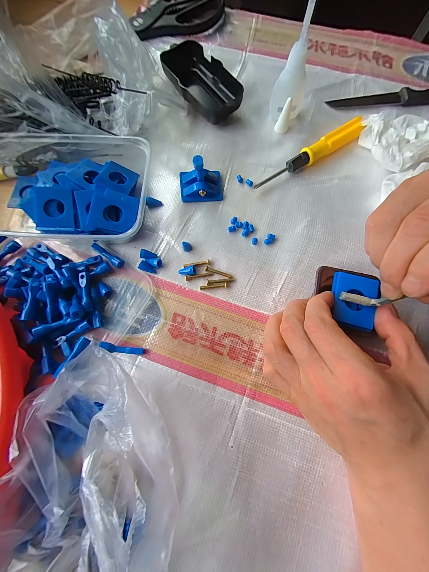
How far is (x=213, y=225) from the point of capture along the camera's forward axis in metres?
0.236

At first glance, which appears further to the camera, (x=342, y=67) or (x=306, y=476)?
(x=342, y=67)

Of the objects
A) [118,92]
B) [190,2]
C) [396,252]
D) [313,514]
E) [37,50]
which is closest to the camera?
[396,252]

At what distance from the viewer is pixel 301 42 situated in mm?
203

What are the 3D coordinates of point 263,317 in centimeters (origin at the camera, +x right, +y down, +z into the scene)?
(4.6, 2.9, 21.0)

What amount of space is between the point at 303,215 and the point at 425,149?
13.3 centimetres

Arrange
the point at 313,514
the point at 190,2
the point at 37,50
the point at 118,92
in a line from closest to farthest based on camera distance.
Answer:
the point at 313,514 < the point at 118,92 < the point at 37,50 < the point at 190,2

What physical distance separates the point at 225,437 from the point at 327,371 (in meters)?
0.103

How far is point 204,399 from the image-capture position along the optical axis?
19.5 cm

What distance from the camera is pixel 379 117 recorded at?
21.9cm

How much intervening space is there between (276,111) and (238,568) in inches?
16.65

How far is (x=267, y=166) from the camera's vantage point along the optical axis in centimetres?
25.4

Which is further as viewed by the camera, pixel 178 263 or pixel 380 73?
pixel 380 73

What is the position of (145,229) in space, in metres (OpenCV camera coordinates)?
(-0.073, -0.059, 0.238)

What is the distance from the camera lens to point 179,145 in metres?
0.262

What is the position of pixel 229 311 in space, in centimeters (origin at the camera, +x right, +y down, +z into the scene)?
(1.4, 2.4, 21.1)

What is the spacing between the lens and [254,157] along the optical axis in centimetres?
25.7

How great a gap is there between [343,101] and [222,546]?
1.494 ft

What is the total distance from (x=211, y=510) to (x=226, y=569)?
1.46 inches

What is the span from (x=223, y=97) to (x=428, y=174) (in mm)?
236

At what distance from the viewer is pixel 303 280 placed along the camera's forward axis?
0.718 feet

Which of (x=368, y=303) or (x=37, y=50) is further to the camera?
(x=37, y=50)

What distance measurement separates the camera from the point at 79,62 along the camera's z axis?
278mm
